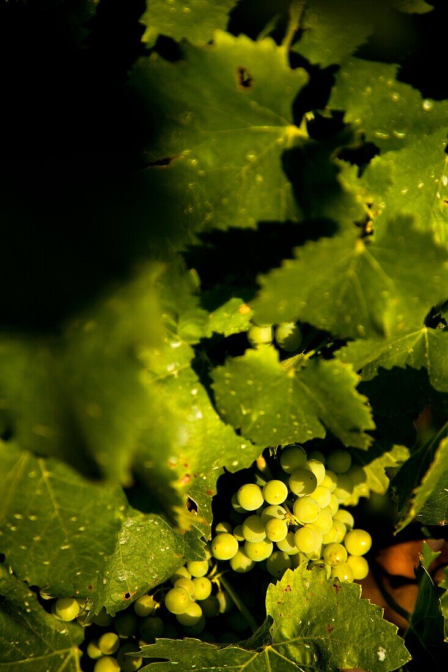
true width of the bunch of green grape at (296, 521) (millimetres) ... 92
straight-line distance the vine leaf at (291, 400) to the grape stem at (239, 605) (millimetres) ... 187
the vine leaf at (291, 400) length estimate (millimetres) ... 88
